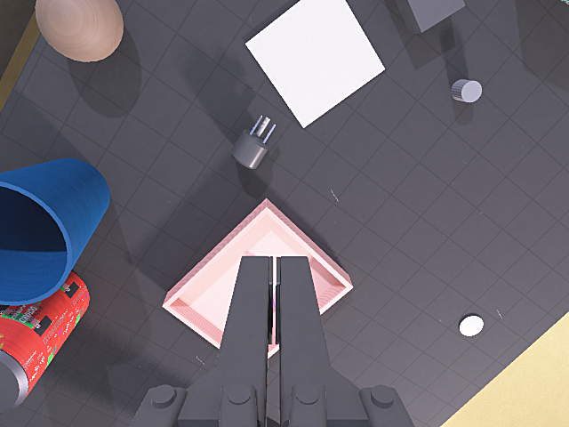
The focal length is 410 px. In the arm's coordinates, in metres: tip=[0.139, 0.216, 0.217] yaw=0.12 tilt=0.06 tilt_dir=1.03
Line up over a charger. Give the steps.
Charger: pixel (252, 145)
Spot straight below the gripper: (266, 145)
Offset right in the picture ~ -0.012 m
Offset up in the picture ~ 0.008 m
Picture right, in the arm's axes = (cos(yaw), sin(yaw)) = (cos(0.12), sin(0.12)) = (0.993, 0.120)
Picture up, in the arm's axes = (-sin(yaw), cos(yaw)) = (-0.120, 0.993)
Move = offset right * picture right + offset up * picture up = -0.012 * (0.993, 0.120) + 0.008 * (-0.120, 0.993) = (-0.013, 0.007) m
Target = tip + move = (0.139, 0.216) + (-0.013, 0.007) = (0.126, 0.223) m
Distance to move = sqrt((-0.013)**2 + 0.007**2) = 0.015 m
Lined up before the move (within 0.02 m)? 0.015 < 0.02, so yes
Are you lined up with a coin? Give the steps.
Coin: pixel (470, 325)
Spot straight below the gripper: (266, 145)
Offset right in the picture ~ 0.222 m
Offset up in the picture ~ -0.194 m
Picture right, in the arm's axes = (cos(yaw), sin(yaw)) = (cos(0.12), sin(0.12)) = (0.993, 0.120)
Picture up, in the arm's axes = (-sin(yaw), cos(yaw)) = (-0.120, 0.993)
Move = offset right * picture right + offset up * picture up = 0.222 * (0.993, 0.120) + (-0.194) * (-0.120, 0.993) = (0.244, -0.166) m
Target = tip + move = (0.139, 0.216) + (0.244, -0.166) = (0.383, 0.050) m
Distance to move = sqrt(0.244**2 + (-0.166)**2) = 0.295 m
Lined up (within 0.02 m)? 0.295 >= 0.02, so no
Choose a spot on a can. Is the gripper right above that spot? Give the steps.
Can: pixel (36, 337)
Spot straight below the gripper: (266, 145)
Offset right in the picture ~ -0.178 m
Offset up in the picture ~ -0.133 m
Picture right, in the arm's axes = (cos(yaw), sin(yaw)) = (cos(0.12), sin(0.12)) = (0.993, 0.120)
Picture up, in the arm's axes = (-sin(yaw), cos(yaw)) = (-0.120, 0.993)
Move = offset right * picture right + offset up * picture up = -0.178 * (0.993, 0.120) + (-0.133) * (-0.120, 0.993) = (-0.161, -0.153) m
Target = tip + move = (0.139, 0.216) + (-0.161, -0.153) = (-0.022, 0.063) m
Distance to move = sqrt((-0.161)**2 + (-0.153)**2) = 0.222 m
Lined up (within 0.02 m)? 0.222 >= 0.02, so no
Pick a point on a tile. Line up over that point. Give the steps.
Tile: pixel (316, 56)
Spot straight below the gripper: (266, 145)
Offset right in the picture ~ 0.040 m
Offset up in the picture ~ 0.075 m
Picture right, in the arm's axes = (cos(yaw), sin(yaw)) = (cos(0.12), sin(0.12)) = (0.993, 0.120)
Picture up, in the arm's axes = (-sin(yaw), cos(yaw)) = (-0.120, 0.993)
Move = offset right * picture right + offset up * picture up = 0.040 * (0.993, 0.120) + 0.075 * (-0.120, 0.993) = (0.031, 0.079) m
Target = tip + move = (0.139, 0.216) + (0.031, 0.079) = (0.170, 0.295) m
Distance to move = sqrt(0.031**2 + 0.079**2) = 0.085 m
Lined up before the move (within 0.02 m)? 0.085 >= 0.02, so no
